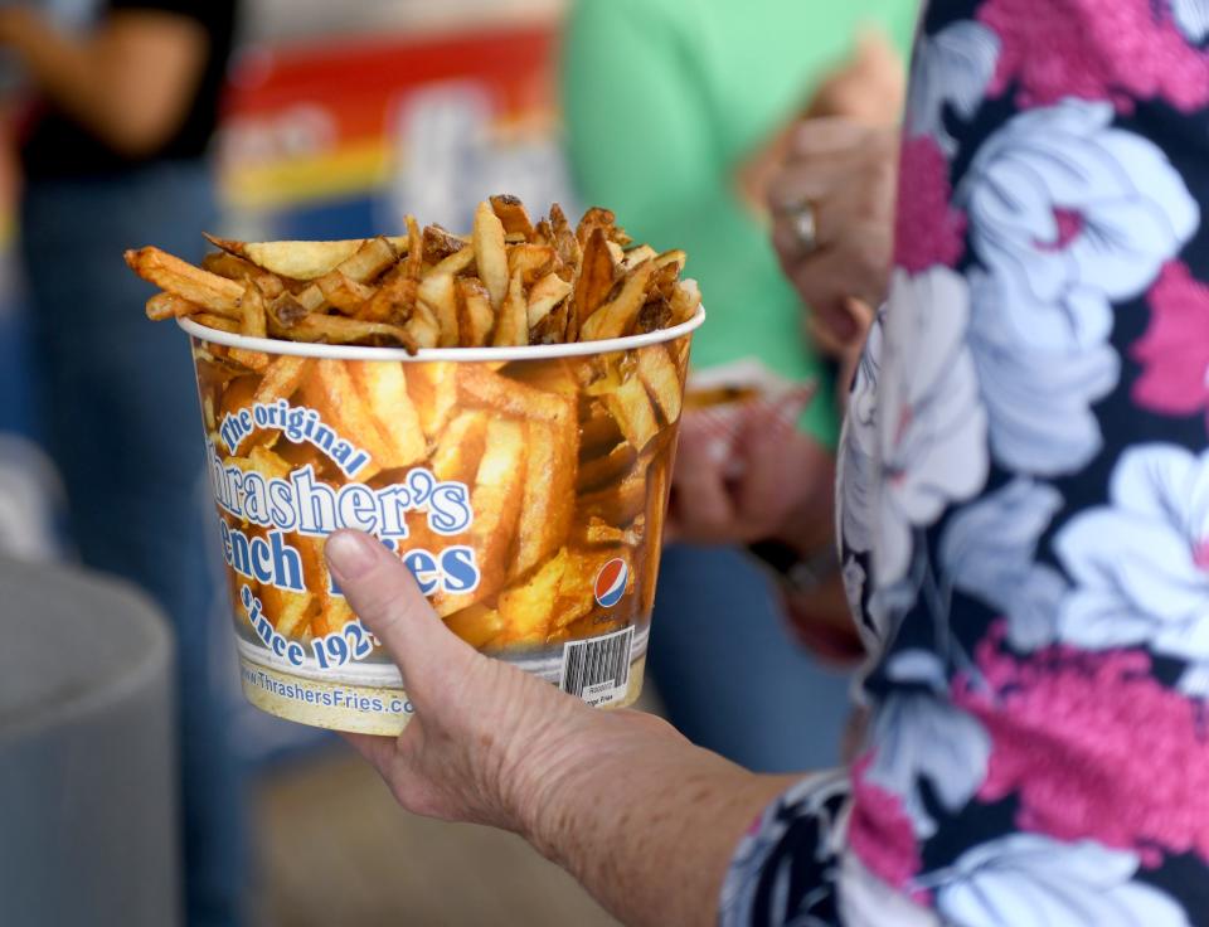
Q1. Is the breadth of the paper bucket of fries smaller than 28 cm?
A1. Yes.

Q2. Give an estimate of the distance between the white paper cup rim near <441, 352> and the paper bucket of fries near <441, 470>. Give it in cm.
A2. 4.3

Q3. what length is the white paper cup rim
Give it in cm.
A3. 17.2

Q4. How far does the paper bucket of fries lie from the point of view of this shot (cm)?
A4. 79.2

